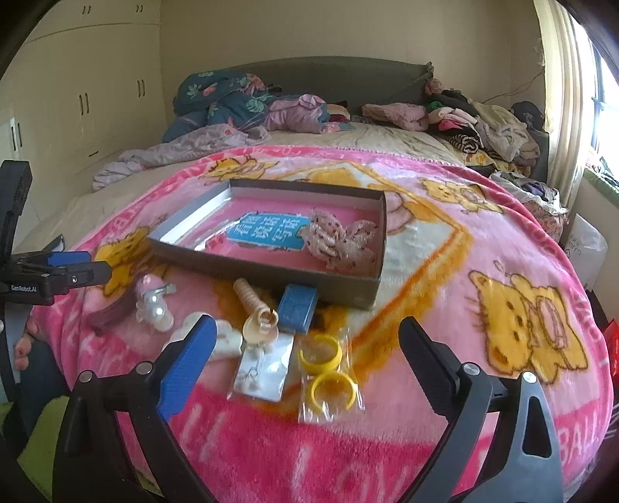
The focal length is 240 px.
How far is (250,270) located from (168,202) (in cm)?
36.1

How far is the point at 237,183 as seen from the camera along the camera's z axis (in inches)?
17.57

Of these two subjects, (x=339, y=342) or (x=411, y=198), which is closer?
(x=339, y=342)

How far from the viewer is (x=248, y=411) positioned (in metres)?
0.157

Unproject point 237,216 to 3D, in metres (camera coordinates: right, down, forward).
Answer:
(-0.119, -0.065, 0.390)

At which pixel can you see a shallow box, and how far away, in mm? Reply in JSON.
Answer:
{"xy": [267, 271], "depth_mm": 230}

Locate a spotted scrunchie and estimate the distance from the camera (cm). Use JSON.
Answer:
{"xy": [341, 240], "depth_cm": 27.1}

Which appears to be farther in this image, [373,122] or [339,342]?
[373,122]

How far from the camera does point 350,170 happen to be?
1.899ft

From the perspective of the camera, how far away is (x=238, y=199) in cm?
44.3

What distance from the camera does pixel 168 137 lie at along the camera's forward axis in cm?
111.1

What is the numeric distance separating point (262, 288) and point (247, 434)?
0.152 m

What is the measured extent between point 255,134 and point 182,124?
0.518m

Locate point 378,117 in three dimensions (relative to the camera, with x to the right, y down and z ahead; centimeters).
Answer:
(52.3, -100.5, 147.5)

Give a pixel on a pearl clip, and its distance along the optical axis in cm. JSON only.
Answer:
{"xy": [157, 310], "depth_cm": 19.9}

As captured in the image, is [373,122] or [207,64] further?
[207,64]

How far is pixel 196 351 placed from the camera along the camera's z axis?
0.088 meters

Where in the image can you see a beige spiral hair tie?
(257, 306)

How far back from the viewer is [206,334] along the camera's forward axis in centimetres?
10.0

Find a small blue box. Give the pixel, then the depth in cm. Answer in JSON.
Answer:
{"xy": [298, 308], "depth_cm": 21.0}

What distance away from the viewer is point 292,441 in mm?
137

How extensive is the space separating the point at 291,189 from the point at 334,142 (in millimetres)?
658
